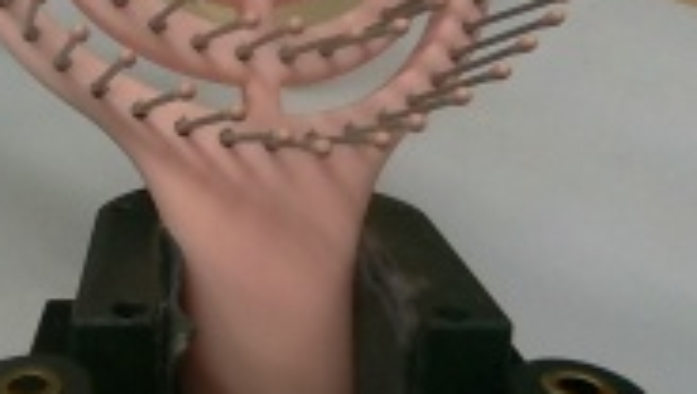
In this image, the depth of the brush handle @ (263, 312) is roughly 8.8 centimeters.
In this image, the depth of point (592, 96) is roughly 34.8 centimeters.
In this image, the depth of point (475, 5) is roughly 8.7 centimeters.
